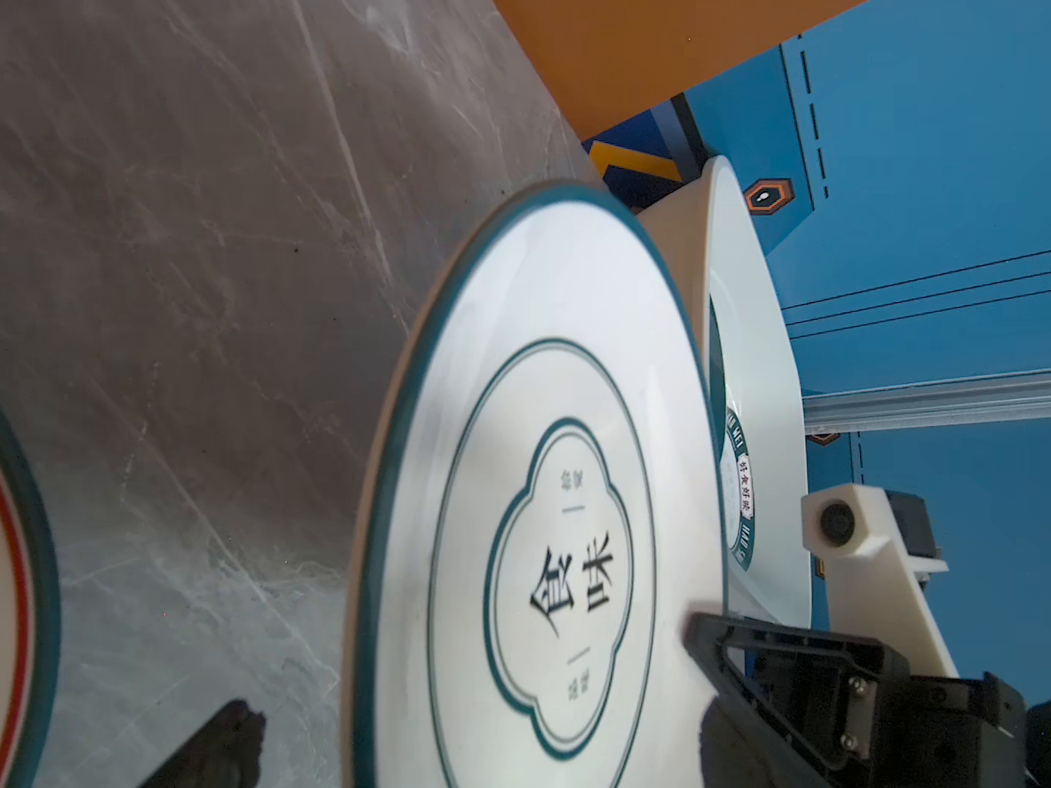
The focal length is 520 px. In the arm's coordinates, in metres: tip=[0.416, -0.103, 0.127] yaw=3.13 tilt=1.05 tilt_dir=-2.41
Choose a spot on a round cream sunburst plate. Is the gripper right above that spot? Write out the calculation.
Round cream sunburst plate: pixel (537, 560)
Where the gripper would land: (188, 647)
Error right in the picture ≈ 0.038 m
Error up in the picture ≈ 0.026 m
Picture right, in the arm's axes = (cos(yaw), sin(yaw)) = (cos(3.13), sin(3.13)) = (-1.000, 0.012)
Picture up, in the arm's axes = (-sin(yaw), cos(yaw)) = (-0.012, -1.000)
Move = error right × picture right + error up × picture up = 0.038 × (-1.000, 0.012) + 0.026 × (-0.012, -1.000) = (-0.038, -0.026) m
Target = tip + move = (0.416, -0.103) + (-0.038, -0.026) = (0.378, -0.129) m
Distance to move = √((-0.038)² + (-0.026)²) = 0.046 m
Lined up (within 0.02 m)? 0.046 ≥ 0.02, so no
